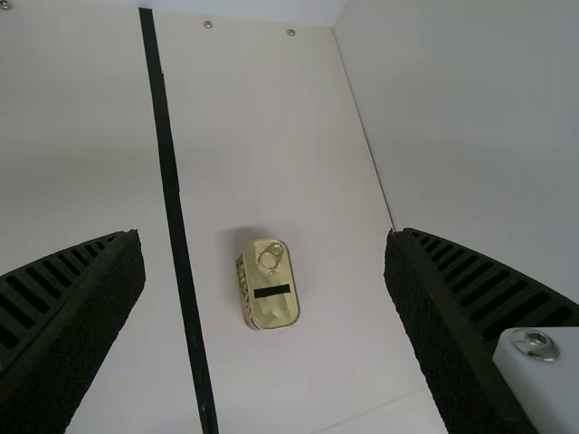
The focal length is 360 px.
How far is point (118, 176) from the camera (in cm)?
42.5
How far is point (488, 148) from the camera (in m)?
0.385
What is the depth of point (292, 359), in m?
0.424
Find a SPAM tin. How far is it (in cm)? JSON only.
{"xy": [269, 306], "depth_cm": 39.0}
